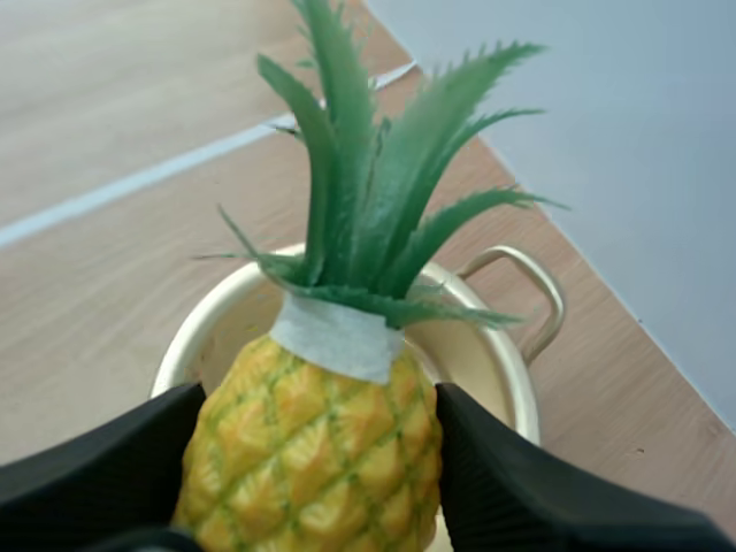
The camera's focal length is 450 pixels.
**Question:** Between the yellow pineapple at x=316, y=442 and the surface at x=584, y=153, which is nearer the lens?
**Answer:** yellow pineapple at x=316, y=442

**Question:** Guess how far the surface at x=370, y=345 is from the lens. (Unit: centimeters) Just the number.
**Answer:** 8.7

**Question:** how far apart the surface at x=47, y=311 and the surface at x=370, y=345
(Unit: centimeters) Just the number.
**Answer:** 26.1

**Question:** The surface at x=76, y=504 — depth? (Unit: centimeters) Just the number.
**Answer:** 7.0

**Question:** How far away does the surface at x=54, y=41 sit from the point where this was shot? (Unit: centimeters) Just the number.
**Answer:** 34.6

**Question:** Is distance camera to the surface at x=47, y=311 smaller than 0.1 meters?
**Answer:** no

